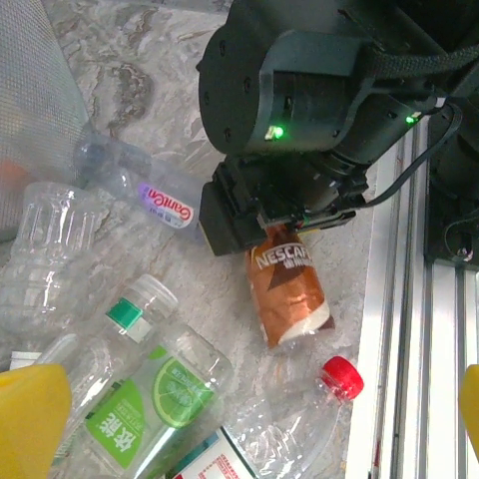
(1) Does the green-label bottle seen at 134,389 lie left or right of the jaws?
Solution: left
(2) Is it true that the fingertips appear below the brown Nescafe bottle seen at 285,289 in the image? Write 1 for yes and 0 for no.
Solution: 1
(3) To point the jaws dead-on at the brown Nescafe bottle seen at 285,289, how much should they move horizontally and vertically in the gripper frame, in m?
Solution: 0.018 meters right; 0.095 meters down
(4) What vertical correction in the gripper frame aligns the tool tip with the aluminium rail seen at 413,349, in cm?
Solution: 16.2 centimeters down
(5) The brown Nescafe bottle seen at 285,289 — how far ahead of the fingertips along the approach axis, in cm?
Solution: approximately 19.0 centimeters
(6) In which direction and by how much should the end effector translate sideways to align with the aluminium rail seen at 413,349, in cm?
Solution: 13.2 centimeters right
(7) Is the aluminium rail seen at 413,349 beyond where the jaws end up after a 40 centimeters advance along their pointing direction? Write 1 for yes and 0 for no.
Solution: 0
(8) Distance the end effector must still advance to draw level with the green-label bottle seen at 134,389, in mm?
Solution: approximately 132 millimeters
